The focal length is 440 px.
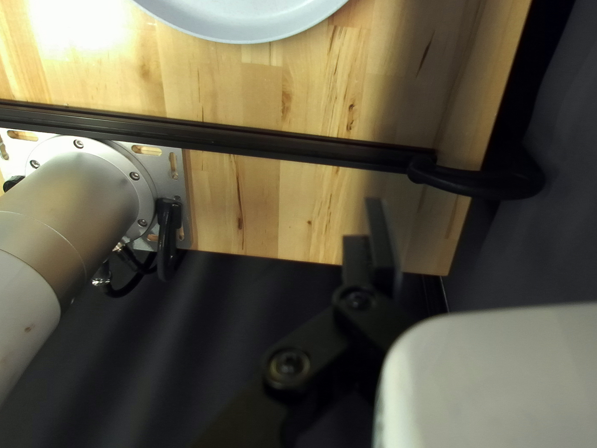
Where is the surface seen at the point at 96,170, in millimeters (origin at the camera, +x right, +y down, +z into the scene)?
(-181, -49, 412)

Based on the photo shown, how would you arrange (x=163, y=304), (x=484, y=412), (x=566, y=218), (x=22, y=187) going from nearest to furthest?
1. (x=484, y=412)
2. (x=22, y=187)
3. (x=566, y=218)
4. (x=163, y=304)

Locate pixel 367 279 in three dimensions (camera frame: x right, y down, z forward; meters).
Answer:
(0.017, 0.014, 0.109)

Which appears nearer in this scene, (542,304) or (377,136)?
(377,136)

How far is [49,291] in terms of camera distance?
12.91 inches

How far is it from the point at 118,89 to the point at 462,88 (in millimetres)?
304

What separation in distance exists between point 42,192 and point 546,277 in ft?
1.538

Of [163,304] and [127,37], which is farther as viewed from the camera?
[163,304]

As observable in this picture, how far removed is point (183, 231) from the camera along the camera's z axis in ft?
1.585

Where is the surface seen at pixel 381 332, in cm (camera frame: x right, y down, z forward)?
(1.8, 2.3, 9.3)

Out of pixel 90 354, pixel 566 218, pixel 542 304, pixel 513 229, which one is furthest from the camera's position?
pixel 90 354

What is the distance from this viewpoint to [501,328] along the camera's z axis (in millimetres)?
72

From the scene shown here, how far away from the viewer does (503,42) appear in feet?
1.121

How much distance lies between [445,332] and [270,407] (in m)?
0.038

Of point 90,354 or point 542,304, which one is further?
point 90,354

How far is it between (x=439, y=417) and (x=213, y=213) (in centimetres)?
42.5

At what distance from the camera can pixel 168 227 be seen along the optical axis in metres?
0.467

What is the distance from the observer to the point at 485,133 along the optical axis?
385mm

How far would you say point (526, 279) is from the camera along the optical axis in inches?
18.37

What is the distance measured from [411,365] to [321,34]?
13.27 inches

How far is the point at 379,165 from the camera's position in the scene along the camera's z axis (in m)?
0.398

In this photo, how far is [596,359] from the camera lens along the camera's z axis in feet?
0.215

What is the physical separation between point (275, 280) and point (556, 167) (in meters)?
0.409
